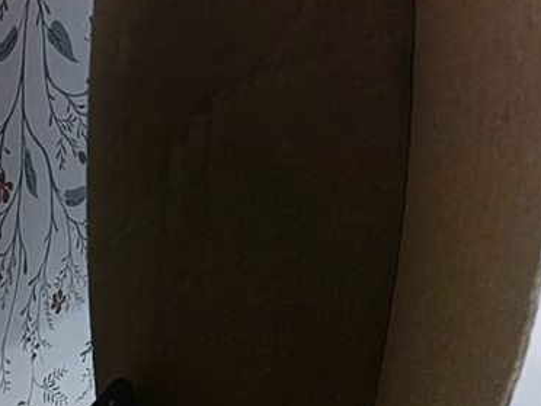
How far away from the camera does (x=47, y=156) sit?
256 millimetres

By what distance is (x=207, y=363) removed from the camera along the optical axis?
0.085m

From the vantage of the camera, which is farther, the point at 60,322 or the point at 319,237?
the point at 60,322

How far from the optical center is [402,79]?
7.0cm

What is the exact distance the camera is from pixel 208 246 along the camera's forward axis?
0.264 ft

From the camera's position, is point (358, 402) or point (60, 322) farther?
point (60, 322)

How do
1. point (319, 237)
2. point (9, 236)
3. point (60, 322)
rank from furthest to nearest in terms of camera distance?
1. point (60, 322)
2. point (9, 236)
3. point (319, 237)

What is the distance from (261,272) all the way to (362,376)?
0.025 m

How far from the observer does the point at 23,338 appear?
25.7cm

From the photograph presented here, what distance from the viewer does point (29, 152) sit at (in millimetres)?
242

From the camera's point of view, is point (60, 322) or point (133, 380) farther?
point (60, 322)

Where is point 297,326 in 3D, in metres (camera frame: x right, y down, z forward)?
(0.004, 0.020, 0.080)

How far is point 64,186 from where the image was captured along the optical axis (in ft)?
0.906

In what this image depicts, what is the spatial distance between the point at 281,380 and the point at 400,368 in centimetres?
2.1

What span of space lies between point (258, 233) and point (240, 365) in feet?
0.080

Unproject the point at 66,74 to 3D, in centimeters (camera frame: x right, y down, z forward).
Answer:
(-11.6, -7.1, 25.8)

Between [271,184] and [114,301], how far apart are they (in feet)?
0.125

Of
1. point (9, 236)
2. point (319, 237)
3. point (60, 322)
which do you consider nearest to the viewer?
point (319, 237)

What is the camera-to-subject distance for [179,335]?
0.085 meters

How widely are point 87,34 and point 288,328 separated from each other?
0.818ft

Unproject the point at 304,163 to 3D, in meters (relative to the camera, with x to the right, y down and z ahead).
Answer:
(0.005, -0.006, 0.075)

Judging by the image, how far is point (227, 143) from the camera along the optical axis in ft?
0.252

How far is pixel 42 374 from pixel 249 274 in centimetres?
25.9
